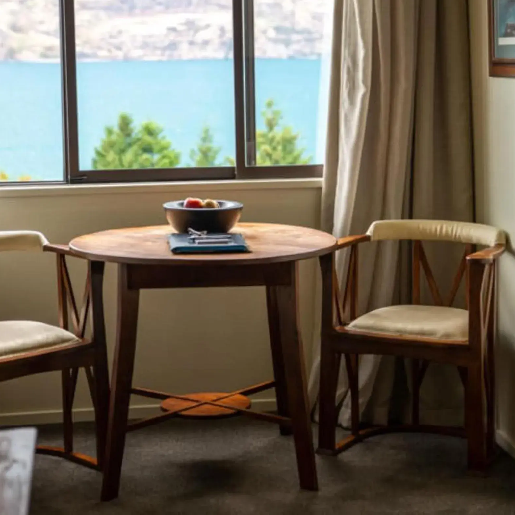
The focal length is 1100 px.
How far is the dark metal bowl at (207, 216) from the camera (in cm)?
383.2
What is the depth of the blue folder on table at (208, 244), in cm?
358.4
